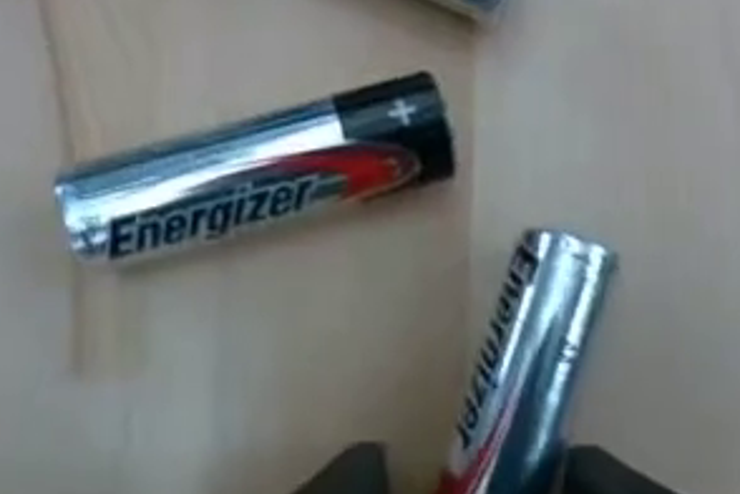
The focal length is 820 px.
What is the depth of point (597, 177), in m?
0.109
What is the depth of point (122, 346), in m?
0.107
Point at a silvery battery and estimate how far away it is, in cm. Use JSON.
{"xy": [509, 399], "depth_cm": 9.7}
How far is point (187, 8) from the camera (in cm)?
10.9
